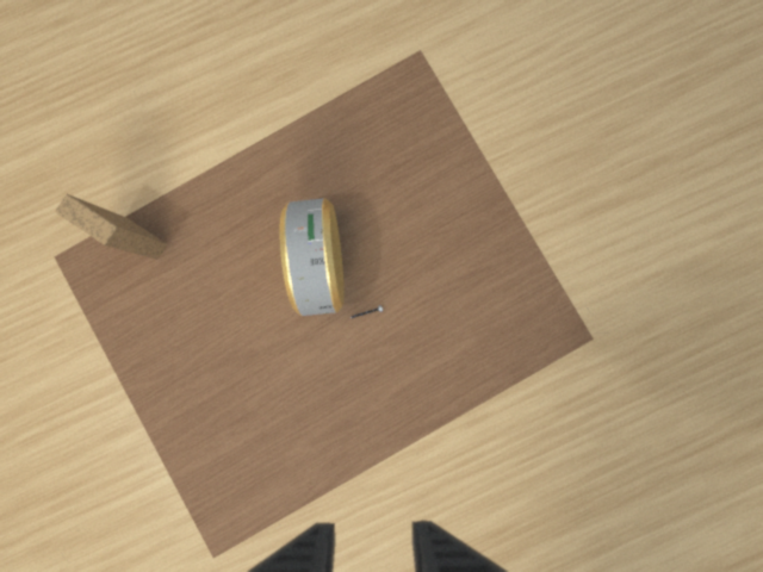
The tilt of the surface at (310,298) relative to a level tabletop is 50°.
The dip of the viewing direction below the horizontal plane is 86°.
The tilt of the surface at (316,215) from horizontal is 36°.
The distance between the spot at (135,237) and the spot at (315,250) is 6 in.
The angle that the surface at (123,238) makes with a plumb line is 0°.
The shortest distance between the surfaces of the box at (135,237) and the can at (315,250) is 4 in.
